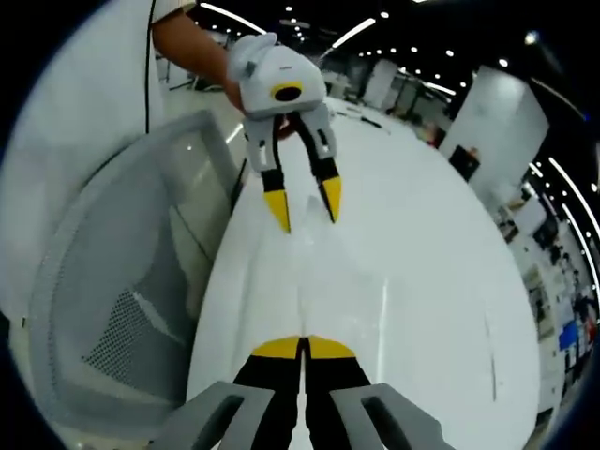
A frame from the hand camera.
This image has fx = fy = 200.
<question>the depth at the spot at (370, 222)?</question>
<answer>376 millimeters</answer>
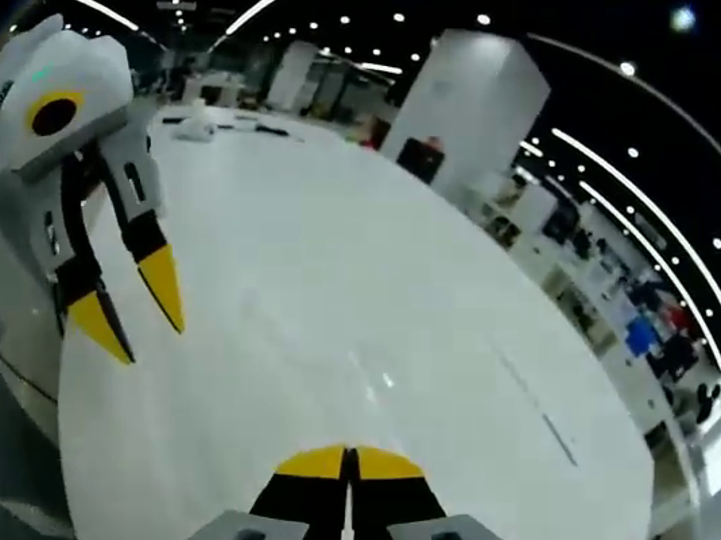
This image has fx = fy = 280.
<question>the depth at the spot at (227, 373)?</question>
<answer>217 millimeters</answer>
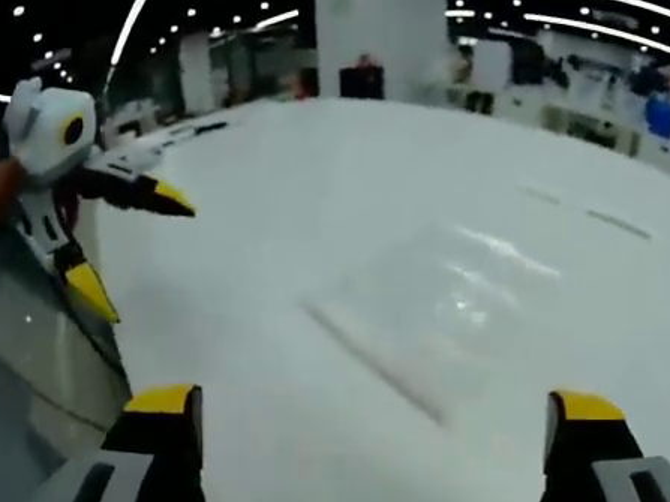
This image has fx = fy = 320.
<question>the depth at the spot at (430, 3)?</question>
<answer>2172 millimeters</answer>
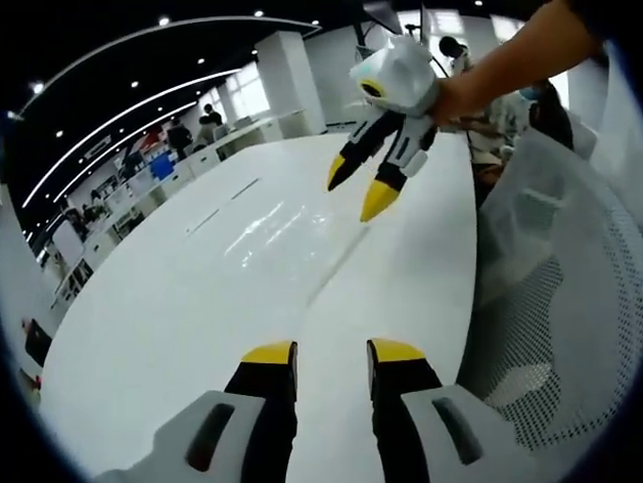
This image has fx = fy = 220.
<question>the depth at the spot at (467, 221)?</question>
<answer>276 millimeters</answer>
